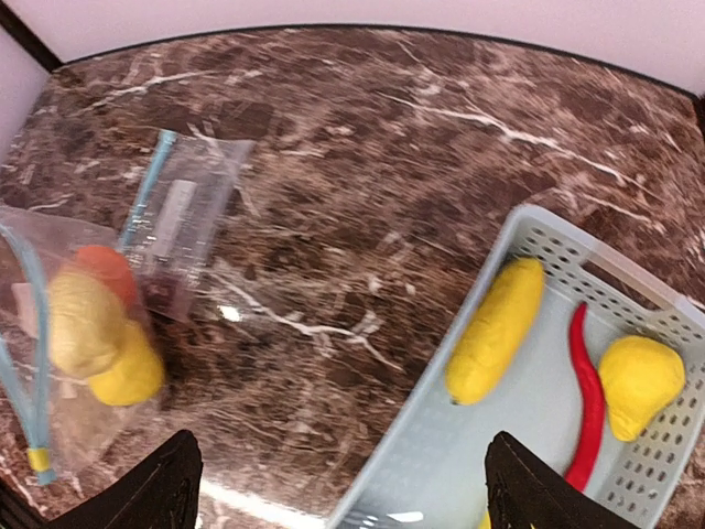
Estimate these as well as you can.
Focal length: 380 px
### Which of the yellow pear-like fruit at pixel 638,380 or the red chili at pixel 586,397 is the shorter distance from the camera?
the yellow pear-like fruit

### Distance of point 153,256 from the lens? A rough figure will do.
367 millimeters

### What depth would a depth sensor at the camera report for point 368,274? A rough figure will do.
325 millimeters

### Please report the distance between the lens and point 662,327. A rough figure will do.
223 millimeters

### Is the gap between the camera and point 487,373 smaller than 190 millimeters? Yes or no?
no

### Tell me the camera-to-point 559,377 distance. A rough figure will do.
269 millimeters

